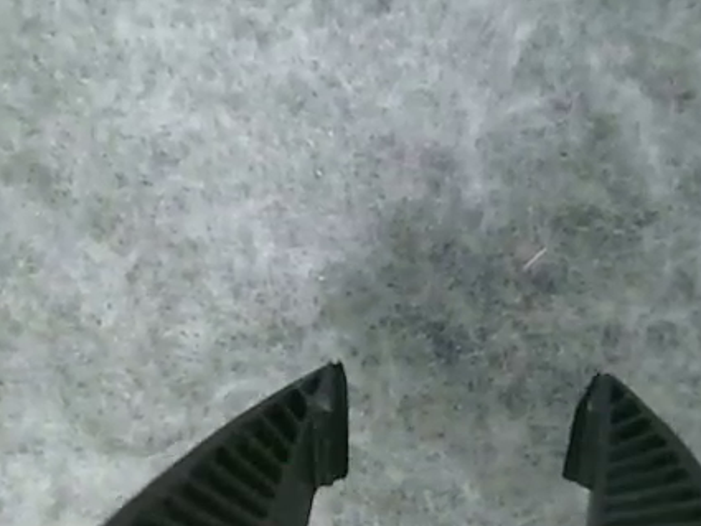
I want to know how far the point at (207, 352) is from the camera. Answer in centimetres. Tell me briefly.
The point at (207, 352) lies at roughly 14.3 cm from the camera.
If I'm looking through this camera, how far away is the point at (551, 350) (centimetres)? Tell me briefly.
The range from the camera to the point at (551, 350) is 13.5 cm.
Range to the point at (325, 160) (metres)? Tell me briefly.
The distance from the camera to the point at (325, 160) is 0.141 m.
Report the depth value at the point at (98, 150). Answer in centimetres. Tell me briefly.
The range from the camera to the point at (98, 150) is 14.6 cm.
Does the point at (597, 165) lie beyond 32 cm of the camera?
No
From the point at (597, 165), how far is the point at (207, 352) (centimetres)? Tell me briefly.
Straight-line distance, the point at (597, 165) to the point at (207, 352): 8.1 cm.
